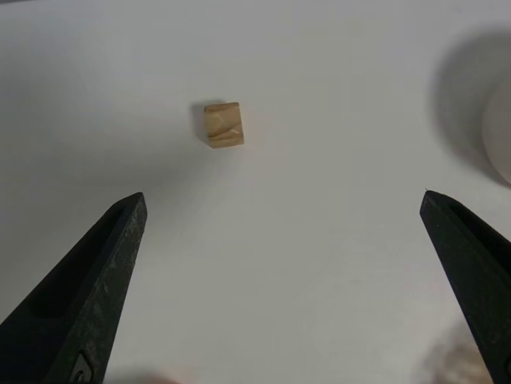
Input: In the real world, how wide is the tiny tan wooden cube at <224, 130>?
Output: about 2.5 cm
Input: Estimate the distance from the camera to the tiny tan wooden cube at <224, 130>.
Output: about 26.4 cm
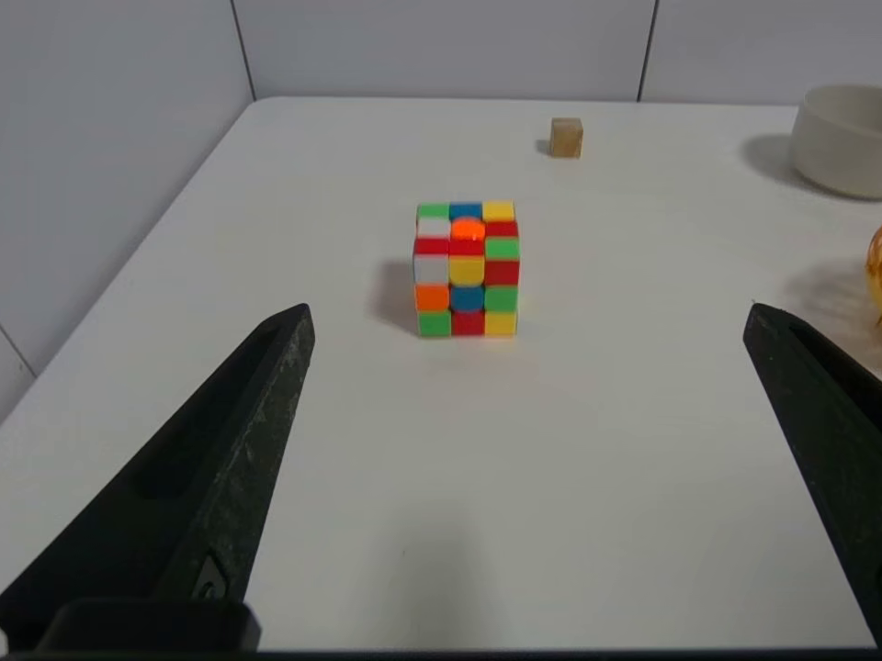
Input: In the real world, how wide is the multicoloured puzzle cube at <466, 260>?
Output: about 5.4 cm
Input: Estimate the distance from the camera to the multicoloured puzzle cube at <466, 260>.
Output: about 30.3 cm
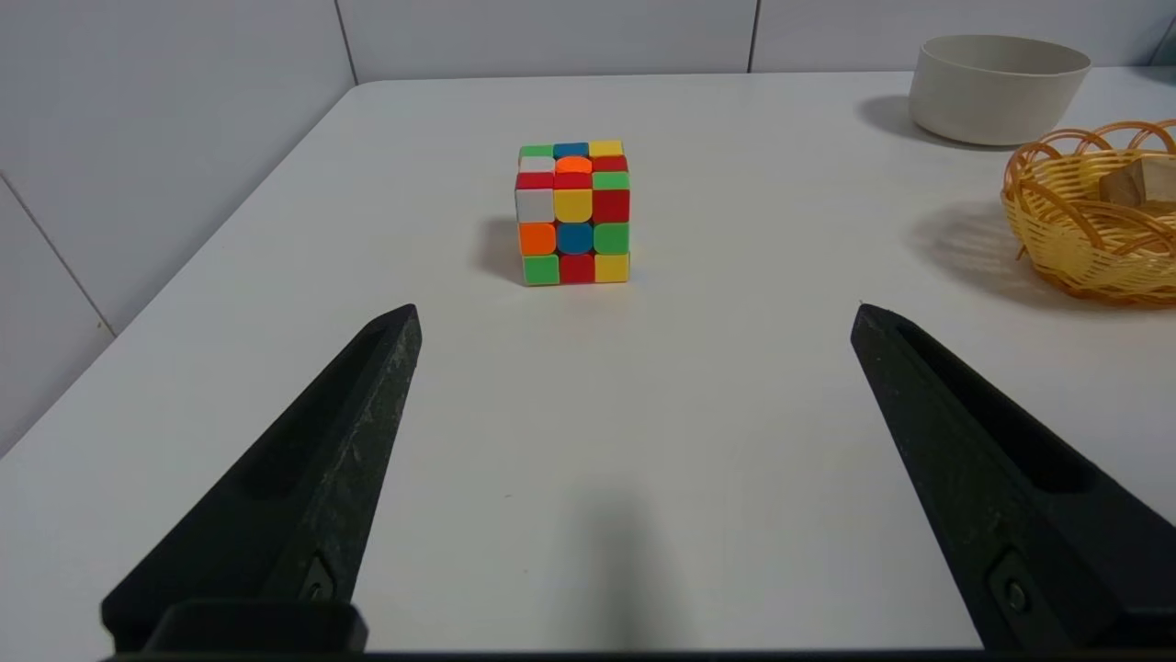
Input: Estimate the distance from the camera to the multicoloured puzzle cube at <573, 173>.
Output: about 29.2 cm
